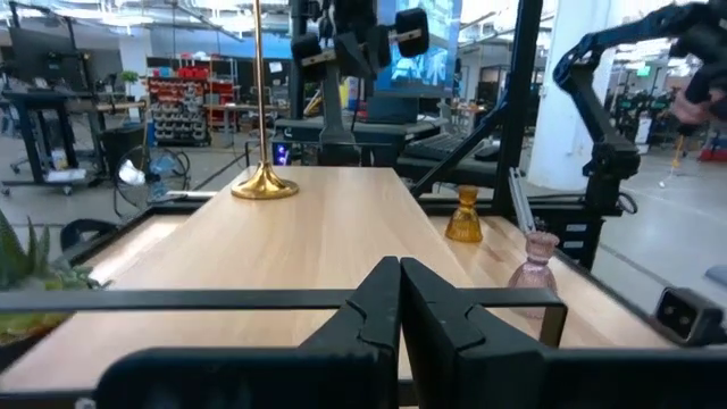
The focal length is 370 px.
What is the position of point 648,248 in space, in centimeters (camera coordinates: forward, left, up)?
(218.3, -168.7, -24.1)

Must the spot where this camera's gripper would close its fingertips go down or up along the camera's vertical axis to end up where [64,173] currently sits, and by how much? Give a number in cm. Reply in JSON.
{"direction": "up", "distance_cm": 29.6}

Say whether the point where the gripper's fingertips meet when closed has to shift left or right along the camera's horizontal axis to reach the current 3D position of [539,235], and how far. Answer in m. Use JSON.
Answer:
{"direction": "right", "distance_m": 0.194}

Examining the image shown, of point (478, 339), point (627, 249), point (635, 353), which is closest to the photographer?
point (635, 353)

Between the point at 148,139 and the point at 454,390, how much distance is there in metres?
3.89

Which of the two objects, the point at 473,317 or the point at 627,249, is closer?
the point at 473,317

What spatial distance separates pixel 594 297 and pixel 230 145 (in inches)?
155.08

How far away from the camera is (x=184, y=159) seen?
334.3cm

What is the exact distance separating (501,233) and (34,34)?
13.259 ft

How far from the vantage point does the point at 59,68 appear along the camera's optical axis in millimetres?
3141

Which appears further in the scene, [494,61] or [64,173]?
[494,61]

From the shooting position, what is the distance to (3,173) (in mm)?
2865

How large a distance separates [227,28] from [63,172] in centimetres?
199.0

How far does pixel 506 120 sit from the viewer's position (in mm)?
722

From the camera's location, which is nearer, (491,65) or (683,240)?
(683,240)

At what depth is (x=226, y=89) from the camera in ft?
12.63

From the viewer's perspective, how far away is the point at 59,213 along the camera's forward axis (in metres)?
2.37

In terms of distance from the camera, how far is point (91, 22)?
11.267 ft

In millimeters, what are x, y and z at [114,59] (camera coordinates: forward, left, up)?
(3549, 2462, 1448)

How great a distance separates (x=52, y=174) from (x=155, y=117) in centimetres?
105.1

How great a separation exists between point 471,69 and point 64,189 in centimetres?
358.0

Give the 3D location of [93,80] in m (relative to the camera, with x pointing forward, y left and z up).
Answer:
(3.299, 2.475, 1.160)

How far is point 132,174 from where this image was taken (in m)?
2.78

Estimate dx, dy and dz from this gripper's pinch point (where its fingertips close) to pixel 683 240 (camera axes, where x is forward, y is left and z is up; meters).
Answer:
(2.199, -1.999, -0.185)

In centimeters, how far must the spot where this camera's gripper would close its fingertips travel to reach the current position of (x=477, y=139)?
68.7

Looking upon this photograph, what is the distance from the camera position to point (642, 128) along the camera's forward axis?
3798 mm

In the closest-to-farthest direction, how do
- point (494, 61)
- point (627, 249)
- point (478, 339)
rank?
point (478, 339) < point (627, 249) < point (494, 61)
